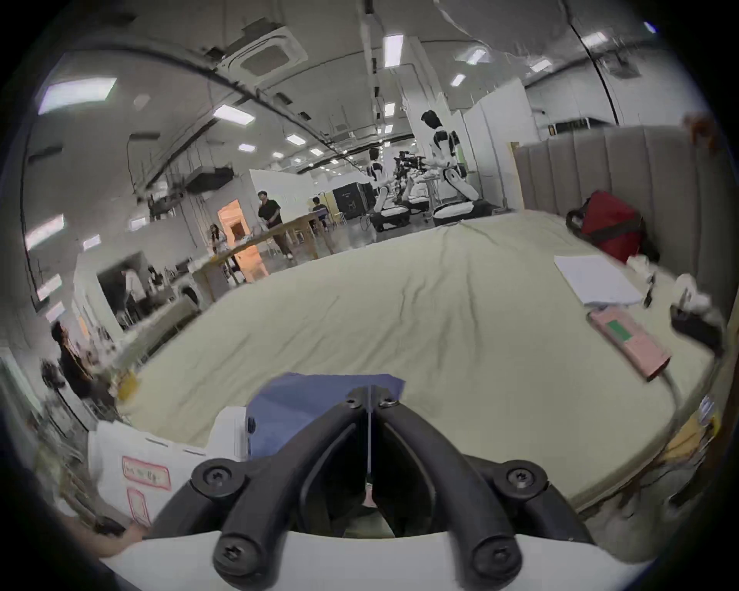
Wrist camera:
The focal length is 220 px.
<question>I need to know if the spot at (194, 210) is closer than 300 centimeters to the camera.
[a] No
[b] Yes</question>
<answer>a</answer>
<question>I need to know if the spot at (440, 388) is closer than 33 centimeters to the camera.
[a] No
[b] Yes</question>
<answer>b</answer>
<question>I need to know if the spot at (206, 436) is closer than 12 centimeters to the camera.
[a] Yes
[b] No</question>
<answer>b</answer>
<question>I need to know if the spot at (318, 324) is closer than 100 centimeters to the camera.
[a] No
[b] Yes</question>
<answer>b</answer>
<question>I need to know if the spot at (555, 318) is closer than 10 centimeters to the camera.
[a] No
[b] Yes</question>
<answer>a</answer>
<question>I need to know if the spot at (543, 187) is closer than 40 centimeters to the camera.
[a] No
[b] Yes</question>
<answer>a</answer>
